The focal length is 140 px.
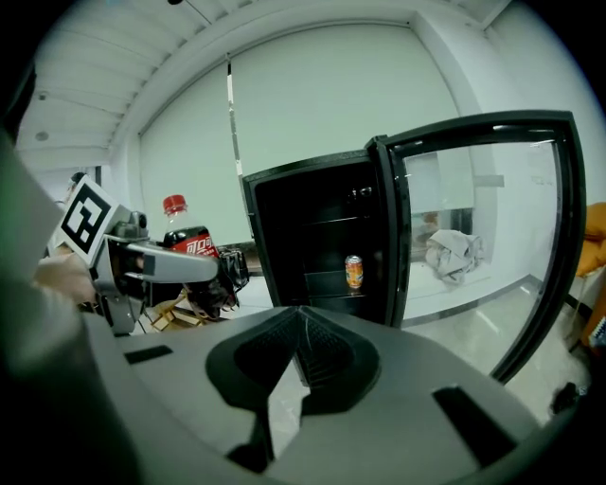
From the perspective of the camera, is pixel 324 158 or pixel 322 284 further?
pixel 322 284

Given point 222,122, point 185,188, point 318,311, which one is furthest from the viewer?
point 185,188

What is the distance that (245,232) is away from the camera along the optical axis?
3.511ft

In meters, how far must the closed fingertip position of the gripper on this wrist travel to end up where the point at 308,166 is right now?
0.32

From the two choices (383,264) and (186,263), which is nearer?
(186,263)

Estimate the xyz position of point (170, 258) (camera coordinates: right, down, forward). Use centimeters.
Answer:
(-12.5, 1.7, 10.7)

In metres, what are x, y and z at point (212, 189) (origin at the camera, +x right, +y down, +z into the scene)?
(-0.740, -0.415, 1.026)

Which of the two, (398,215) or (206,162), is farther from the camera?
(206,162)

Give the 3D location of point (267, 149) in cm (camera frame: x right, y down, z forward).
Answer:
(-24.1, -62.5, 86.8)

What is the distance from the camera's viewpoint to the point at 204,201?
1071mm

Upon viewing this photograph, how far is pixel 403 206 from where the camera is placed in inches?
9.85

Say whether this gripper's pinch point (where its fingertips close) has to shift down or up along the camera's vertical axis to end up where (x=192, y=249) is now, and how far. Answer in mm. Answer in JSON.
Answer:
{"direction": "up", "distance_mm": 43}

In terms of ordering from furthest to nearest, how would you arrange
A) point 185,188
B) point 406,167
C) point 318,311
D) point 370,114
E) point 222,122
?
point 185,188
point 222,122
point 370,114
point 406,167
point 318,311

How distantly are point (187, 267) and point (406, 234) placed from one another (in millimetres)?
363

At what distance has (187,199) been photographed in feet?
3.64

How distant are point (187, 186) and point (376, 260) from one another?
1556 mm

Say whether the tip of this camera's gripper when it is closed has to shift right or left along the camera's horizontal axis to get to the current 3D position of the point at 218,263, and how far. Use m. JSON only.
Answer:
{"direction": "left", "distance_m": 0.084}

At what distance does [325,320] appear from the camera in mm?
83

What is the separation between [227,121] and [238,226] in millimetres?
855

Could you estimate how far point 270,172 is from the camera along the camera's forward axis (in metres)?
0.34

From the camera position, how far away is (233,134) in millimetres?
877

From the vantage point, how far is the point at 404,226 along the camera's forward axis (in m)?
0.26

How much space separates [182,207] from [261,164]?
35.85 inches

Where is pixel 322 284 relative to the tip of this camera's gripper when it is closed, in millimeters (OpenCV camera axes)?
(109, 178, 619)

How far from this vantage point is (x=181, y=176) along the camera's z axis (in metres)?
1.06

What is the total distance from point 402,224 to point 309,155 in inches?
30.97

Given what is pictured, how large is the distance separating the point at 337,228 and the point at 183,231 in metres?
0.58
